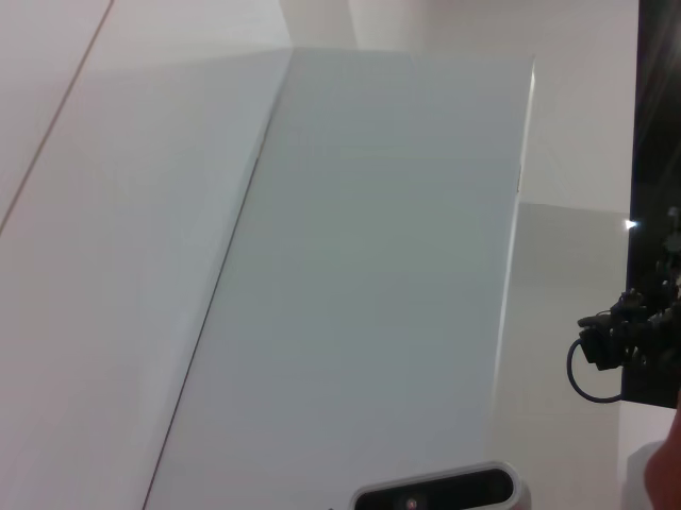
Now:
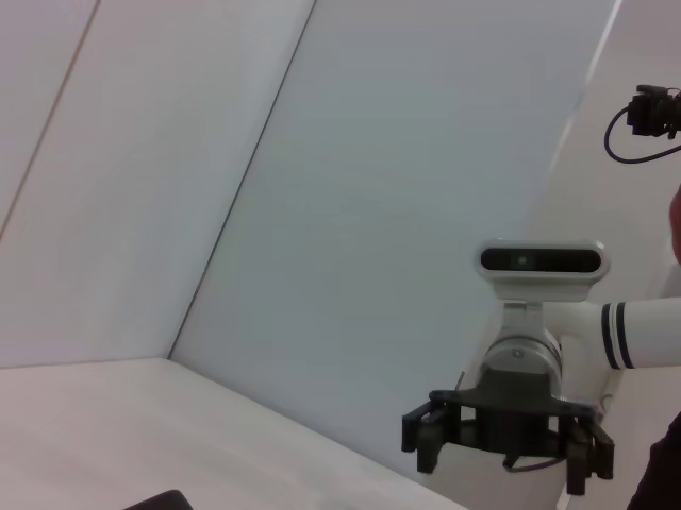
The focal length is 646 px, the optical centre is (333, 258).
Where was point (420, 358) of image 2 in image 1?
out of view
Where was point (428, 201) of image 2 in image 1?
[368, 479]
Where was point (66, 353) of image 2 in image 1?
out of view
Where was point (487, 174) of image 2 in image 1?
[427, 438]
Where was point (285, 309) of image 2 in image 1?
out of view
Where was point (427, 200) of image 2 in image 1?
[367, 478]
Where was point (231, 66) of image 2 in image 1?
[126, 364]
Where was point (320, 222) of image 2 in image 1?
out of view
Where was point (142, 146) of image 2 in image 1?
[14, 479]
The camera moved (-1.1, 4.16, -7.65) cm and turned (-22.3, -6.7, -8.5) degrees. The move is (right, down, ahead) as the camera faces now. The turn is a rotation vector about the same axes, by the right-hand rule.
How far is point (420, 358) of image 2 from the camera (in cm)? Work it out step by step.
Same point in image 1: out of view, so can't triangulate
Depth by eye ~ 87.0 cm
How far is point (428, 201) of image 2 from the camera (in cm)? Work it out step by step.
Same point in image 1: (368, 479)
Lens distortion: small
With the camera's turn undone = (368, 479) rotated by (22.3, 6.7, 8.5) degrees = (428, 229)
Parallax in y = 229 - 201 = 28 px
Pixels from centre = 229 - 258 = -29 px
Depth = (focal length * move down - pixels from centre * move ahead) / parallax = (646 * 4.16 - (-29) * (-7.65)) / 28 = (2687.36 - 221.85) / 28 = 2465.51 / 28 = 88.1 cm
